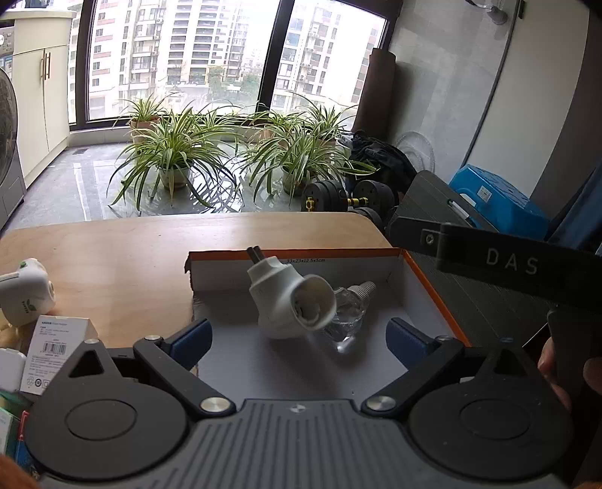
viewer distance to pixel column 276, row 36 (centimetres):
126.5
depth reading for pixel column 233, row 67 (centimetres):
136.5
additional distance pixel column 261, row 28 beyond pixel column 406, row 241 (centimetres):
107.9
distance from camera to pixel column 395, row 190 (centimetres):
118.4
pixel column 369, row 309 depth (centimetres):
28.1
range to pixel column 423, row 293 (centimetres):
26.8
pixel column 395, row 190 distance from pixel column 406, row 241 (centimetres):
113.7
